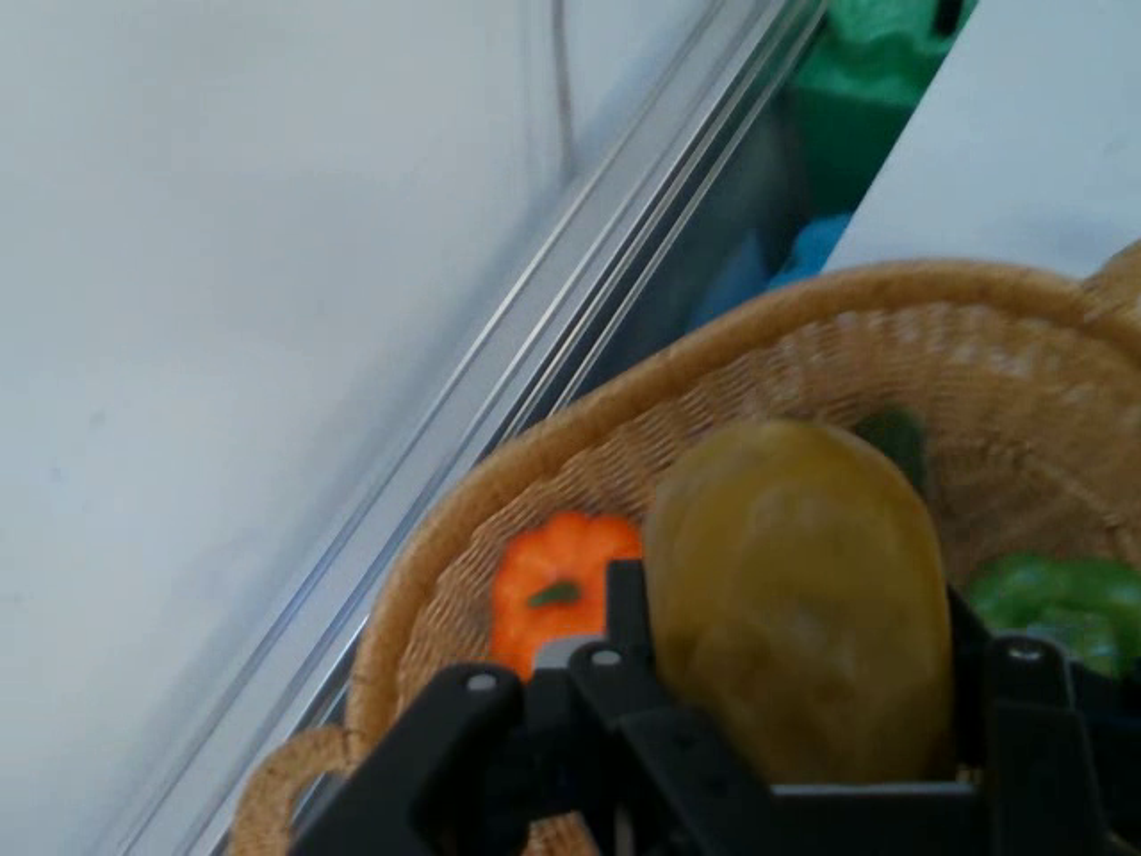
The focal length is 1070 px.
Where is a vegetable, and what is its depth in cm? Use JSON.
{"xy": [803, 625], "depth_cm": 13.8}
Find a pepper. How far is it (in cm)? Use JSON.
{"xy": [1079, 601], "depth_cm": 35.9}
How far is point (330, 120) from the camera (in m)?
0.543
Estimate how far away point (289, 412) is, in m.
0.590
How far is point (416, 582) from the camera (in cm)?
47.6
